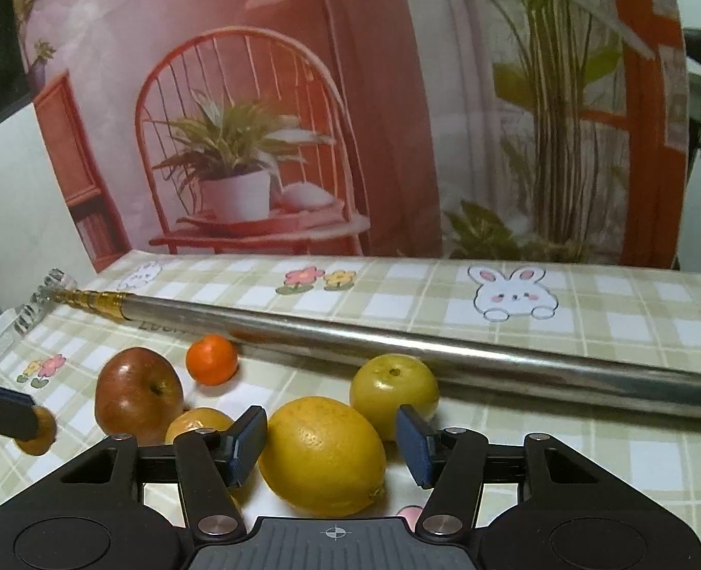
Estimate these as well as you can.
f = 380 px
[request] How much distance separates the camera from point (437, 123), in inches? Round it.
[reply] Around 19 inches
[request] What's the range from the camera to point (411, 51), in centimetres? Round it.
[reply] Around 43 centimetres
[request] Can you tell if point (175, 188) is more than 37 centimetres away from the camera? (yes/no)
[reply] Yes
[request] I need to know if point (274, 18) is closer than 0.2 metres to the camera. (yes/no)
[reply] No
